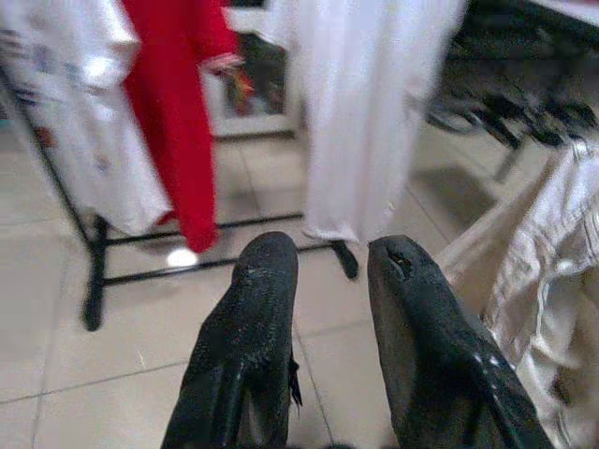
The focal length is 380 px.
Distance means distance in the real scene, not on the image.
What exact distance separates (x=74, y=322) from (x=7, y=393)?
17.3 centimetres

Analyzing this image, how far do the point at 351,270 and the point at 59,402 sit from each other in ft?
2.339

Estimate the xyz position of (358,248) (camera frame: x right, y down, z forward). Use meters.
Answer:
(0.159, 0.065, 1.091)

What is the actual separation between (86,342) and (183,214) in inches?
14.69

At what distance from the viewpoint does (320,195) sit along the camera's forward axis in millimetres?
1015

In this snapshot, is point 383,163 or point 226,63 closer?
point 226,63

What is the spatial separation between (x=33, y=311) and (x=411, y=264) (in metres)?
1.064

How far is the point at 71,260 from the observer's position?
990mm

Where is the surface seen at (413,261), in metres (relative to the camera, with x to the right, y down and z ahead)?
(0.023, 0.007, 0.078)

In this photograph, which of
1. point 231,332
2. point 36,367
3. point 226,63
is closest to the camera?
point 231,332

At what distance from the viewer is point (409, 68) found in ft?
2.429

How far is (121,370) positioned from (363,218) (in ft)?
2.284

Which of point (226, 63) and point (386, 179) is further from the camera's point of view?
point (386, 179)

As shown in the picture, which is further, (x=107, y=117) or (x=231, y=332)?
(x=107, y=117)

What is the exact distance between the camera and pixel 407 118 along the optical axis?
0.820m

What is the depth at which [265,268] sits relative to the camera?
0.076 metres

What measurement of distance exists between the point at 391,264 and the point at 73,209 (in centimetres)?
91.6

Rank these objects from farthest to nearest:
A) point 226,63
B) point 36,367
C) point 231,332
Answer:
point 36,367 > point 226,63 > point 231,332

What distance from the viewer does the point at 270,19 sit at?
0.784 meters

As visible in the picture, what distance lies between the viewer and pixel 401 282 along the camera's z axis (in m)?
0.073

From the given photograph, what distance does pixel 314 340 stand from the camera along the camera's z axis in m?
0.883

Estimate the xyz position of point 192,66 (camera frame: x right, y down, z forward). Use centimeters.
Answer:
(-17.7, -25.4, 60.0)

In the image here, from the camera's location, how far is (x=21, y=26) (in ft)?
1.884
